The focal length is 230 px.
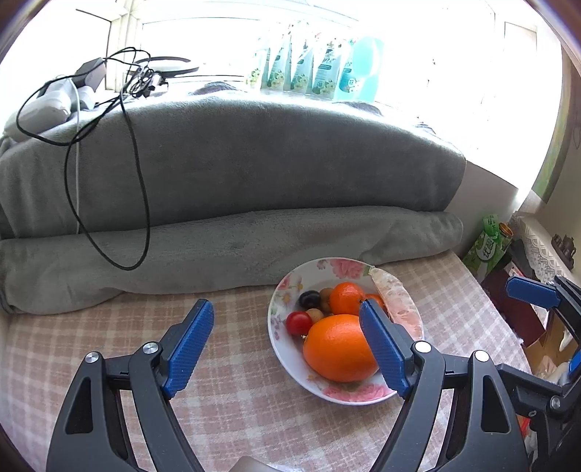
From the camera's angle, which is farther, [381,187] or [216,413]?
[381,187]

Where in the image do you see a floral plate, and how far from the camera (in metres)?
[280,349], 0.183 metres

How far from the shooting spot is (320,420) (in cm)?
15.8

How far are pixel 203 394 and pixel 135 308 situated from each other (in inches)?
5.00

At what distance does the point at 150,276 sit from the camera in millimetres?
204

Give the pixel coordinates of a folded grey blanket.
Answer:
[232,188]

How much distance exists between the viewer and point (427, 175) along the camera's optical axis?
1.039 feet

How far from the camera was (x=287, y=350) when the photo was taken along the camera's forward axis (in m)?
0.188

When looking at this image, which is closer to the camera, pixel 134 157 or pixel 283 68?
pixel 134 157

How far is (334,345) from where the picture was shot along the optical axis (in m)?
0.163

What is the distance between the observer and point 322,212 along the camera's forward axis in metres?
0.283

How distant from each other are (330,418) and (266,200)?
24.6 cm

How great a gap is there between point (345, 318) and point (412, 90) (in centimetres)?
140.3

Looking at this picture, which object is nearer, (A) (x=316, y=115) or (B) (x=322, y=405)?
(B) (x=322, y=405)

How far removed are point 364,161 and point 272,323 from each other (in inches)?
8.71

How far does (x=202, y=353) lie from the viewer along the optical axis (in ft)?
0.631

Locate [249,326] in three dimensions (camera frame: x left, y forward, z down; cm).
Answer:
(4.5, 22.7, 9.8)

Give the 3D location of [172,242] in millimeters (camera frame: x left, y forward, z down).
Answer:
(124, 213, 6)

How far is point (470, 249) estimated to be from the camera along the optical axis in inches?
24.79

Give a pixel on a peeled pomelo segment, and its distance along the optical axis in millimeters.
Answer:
(399, 302), 224 millimeters
